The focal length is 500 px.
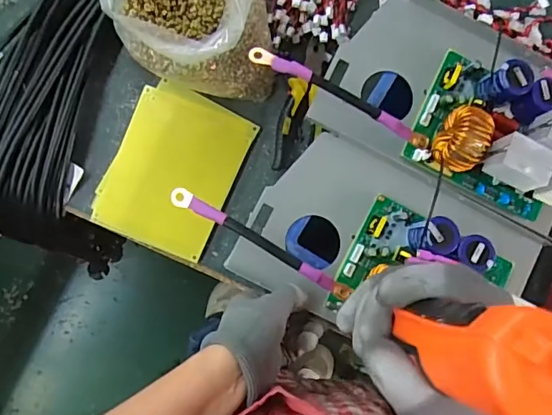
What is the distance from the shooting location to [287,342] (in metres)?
0.471

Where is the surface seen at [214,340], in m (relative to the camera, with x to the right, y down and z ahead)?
(-0.048, 0.105, 0.393)

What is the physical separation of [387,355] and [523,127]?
0.343 m

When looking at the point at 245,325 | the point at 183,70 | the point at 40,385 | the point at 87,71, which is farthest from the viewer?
the point at 40,385

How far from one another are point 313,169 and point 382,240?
0.312ft

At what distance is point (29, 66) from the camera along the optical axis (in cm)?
52.9

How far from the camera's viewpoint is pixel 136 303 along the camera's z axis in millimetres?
1299

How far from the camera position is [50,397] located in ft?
3.999

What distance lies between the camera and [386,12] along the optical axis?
20.09 inches

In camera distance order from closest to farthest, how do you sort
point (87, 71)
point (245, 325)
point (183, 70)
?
point (245, 325), point (183, 70), point (87, 71)

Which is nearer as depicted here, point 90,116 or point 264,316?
point 264,316

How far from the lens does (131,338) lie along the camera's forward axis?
1299 millimetres

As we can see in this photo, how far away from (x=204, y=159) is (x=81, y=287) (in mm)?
815

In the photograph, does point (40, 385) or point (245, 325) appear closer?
point (245, 325)

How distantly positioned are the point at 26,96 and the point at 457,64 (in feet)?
1.461

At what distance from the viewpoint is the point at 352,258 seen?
1.557 ft

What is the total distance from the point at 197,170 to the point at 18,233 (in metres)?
0.229

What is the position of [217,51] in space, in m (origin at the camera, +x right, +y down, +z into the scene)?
(-0.053, -0.142, 0.452)

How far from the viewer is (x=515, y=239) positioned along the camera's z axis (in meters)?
0.501

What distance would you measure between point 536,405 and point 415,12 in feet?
1.430

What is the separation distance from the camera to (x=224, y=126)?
22.09 inches

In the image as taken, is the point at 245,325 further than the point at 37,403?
No

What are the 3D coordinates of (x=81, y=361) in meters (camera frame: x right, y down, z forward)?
(-0.482, 0.381, 1.234)
